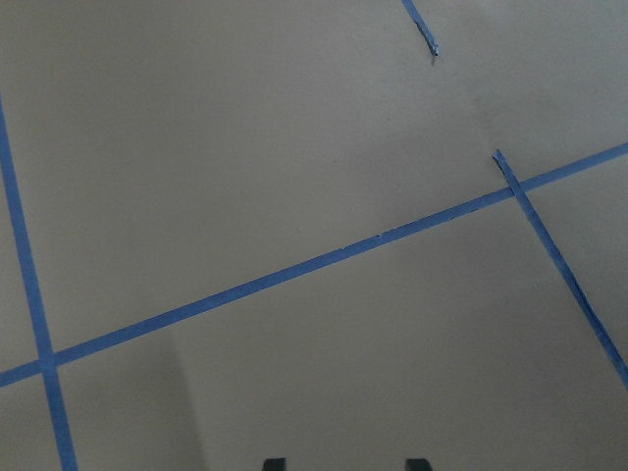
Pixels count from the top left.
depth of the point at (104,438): 31.3 cm.
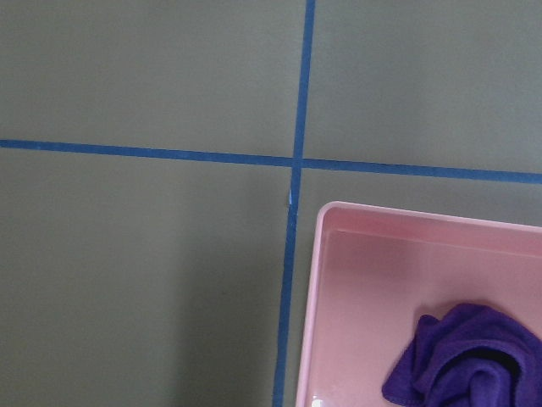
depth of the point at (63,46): 45.8 cm.
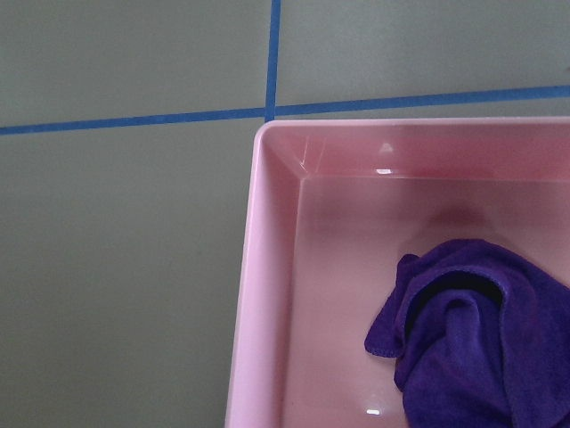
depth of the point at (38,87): 48.9 cm.
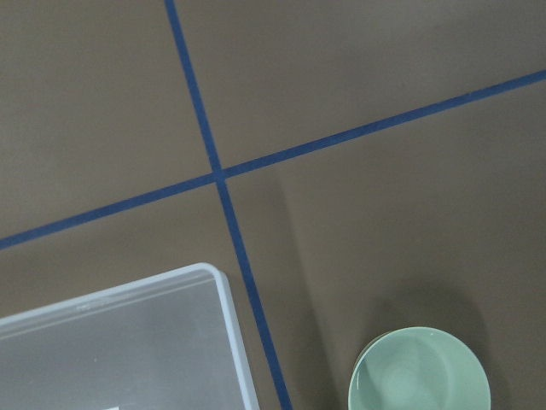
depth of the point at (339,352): 38.0 cm.
